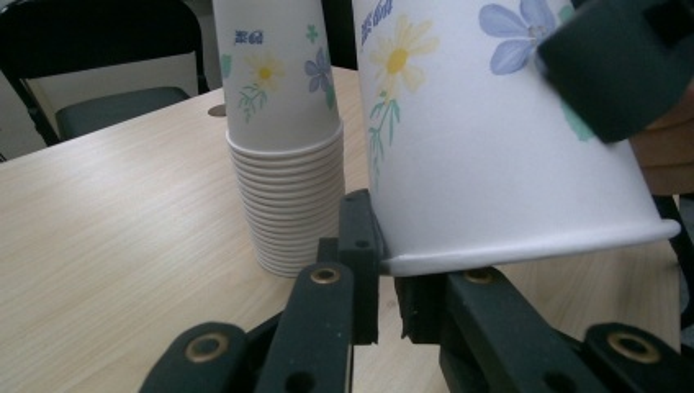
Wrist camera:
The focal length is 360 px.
Need to know if pixel <113, 361> is further from the camera than pixel <31, 205>. Write 1 for yes and 0 for no.
0
Range to pixel <105, 370> (cm)?
20.2 centimetres.
How far into the scene is pixel <43, 321>, counting from the camera (cm)?
22.9 centimetres.
Say how far pixel <105, 370> is from pixel <31, 205>. [cm]
22.5 centimetres.
Looking at this photo, what's the depth of pixel <503, 187> (cm)?
7.2 centimetres.
what is distance between pixel <437, 180> and pixel <568, 46>
[cm]
3.6 centimetres.
Is the gap between the camera and pixel <568, 46> smaller than 3.9 centimetres? Write 1 for yes and 0 for no.
0
